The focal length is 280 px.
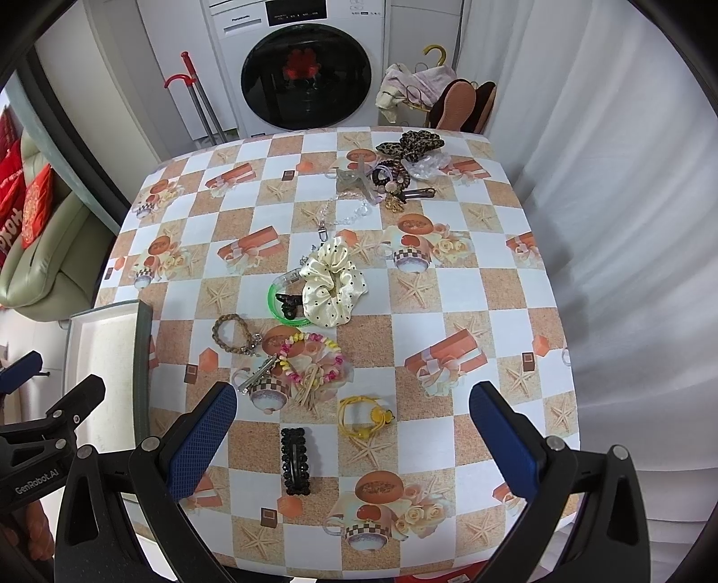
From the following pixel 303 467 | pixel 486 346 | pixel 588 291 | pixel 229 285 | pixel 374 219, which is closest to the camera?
pixel 303 467

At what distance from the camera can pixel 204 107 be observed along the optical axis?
2.128ft

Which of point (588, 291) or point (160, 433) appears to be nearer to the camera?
point (160, 433)

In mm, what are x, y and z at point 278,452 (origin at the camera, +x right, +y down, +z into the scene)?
(-82, 164, 273)

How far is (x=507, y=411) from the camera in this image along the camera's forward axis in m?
0.079

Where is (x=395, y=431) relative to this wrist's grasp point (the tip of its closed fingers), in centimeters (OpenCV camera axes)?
(4.7, 10.1, 15.2)

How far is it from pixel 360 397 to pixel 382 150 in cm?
39.5

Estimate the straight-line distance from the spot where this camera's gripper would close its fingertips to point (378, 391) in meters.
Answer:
0.182

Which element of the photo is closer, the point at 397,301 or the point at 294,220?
the point at 397,301

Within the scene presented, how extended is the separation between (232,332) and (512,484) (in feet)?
1.095

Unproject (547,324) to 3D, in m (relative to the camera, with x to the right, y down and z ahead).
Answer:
(0.276, 0.025, 0.321)

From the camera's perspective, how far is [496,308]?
13.11 inches

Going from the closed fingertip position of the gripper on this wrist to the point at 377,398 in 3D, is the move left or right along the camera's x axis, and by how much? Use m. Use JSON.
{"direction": "right", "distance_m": 0.027}

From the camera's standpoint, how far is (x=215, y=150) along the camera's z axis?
467 mm

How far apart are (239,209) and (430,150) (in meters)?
0.343

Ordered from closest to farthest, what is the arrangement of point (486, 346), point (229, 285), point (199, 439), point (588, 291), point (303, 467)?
point (199, 439), point (303, 467), point (486, 346), point (229, 285), point (588, 291)

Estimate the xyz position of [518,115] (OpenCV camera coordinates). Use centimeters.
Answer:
(44.4, -51.3, 50.6)

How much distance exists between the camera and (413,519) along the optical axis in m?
0.237

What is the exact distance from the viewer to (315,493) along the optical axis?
0.254 meters

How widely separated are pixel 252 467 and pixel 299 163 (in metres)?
0.469

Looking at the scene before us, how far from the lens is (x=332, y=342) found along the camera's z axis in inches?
12.41

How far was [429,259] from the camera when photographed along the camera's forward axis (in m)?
0.361

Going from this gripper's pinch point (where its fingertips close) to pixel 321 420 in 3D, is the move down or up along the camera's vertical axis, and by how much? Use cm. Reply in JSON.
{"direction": "down", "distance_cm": 9.0}

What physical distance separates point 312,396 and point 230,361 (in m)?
0.112

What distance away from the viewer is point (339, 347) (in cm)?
31.5

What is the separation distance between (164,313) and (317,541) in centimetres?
36.6

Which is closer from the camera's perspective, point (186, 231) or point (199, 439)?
point (199, 439)
